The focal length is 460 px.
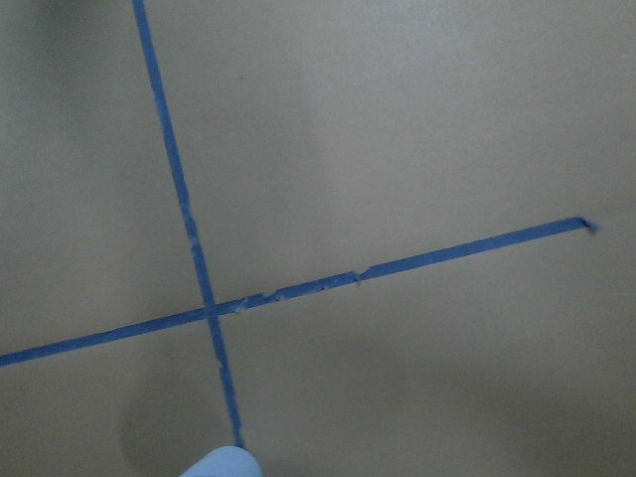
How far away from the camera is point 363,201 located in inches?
14.89

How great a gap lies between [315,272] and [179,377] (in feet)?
0.48

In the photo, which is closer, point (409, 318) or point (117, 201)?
point (409, 318)

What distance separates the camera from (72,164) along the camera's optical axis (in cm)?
40.6

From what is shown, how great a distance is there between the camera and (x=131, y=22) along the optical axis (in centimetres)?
40.2

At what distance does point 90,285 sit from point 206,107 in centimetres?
18.5

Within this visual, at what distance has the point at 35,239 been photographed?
0.41 metres

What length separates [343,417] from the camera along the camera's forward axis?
378mm

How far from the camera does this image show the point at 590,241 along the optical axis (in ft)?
1.18

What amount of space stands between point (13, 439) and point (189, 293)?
0.693 ft

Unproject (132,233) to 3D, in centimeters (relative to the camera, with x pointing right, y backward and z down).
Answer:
(-16.2, -39.9, -0.3)

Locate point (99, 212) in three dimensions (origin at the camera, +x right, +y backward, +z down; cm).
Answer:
(-19.2, -40.3, -2.2)

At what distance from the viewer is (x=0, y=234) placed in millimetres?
413

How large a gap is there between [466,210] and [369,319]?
11.8 centimetres

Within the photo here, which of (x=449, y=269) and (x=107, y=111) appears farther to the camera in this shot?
(x=107, y=111)

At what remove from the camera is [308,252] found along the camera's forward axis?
38.3 centimetres

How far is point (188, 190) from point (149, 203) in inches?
1.43

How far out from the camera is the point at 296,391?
0.38 metres

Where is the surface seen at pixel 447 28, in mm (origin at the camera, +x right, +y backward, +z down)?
(104, -373, -170)

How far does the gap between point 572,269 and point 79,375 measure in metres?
0.42

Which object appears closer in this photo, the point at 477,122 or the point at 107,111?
the point at 477,122
